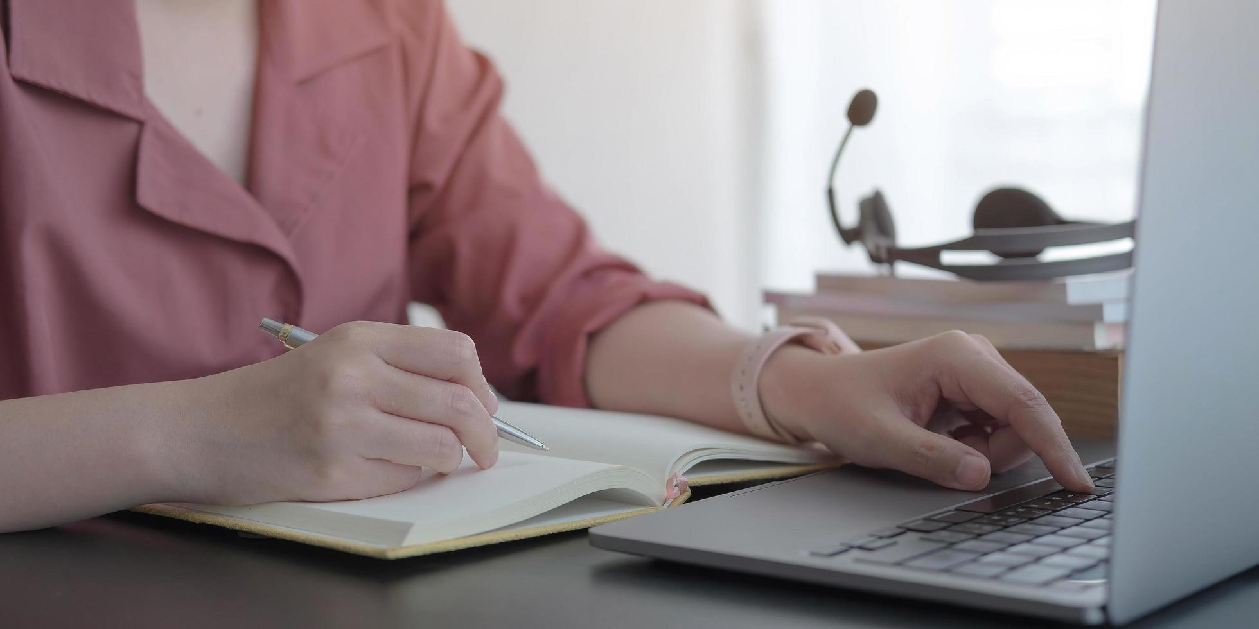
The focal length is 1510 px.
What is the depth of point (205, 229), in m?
0.779
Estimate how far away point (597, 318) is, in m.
0.837
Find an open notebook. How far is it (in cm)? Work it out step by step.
Location: (525, 487)
Edges: (137, 507), (822, 452)
Size in the image = √((822 - 137)² + (507 - 452)²) = 687 px
True size ≈ 25.3 cm
Depth = focal length × true size / size in the image = 1510 × 25.3 / 687 = 55.6 cm
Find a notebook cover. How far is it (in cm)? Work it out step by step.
Location: (469, 538)
Edges: (136, 508), (836, 463)
Size in the image = √((836 - 136)² + (508 - 463)²) = 701 px
True size ≈ 23.8 cm
Depth = focal length × true size / size in the image = 1510 × 23.8 / 701 = 51.3 cm
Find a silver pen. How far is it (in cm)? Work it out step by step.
Location: (309, 336)
Edges: (263, 321), (548, 449)
Size in the image = √((548 - 263)² + (449 - 321)²) = 312 px
True size ≈ 12.9 cm
Depth = focal length × true size / size in the image = 1510 × 12.9 / 312 = 62.4 cm
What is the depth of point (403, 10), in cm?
94.6
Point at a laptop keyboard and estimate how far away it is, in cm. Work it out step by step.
Location: (1005, 534)
Edges: (809, 552), (1110, 525)
Size in the image = √((1110 - 809)² + (552 - 525)²) = 302 px
True size ≈ 9.9 cm
Depth = focal length × true size / size in the image = 1510 × 9.9 / 302 = 49.5 cm
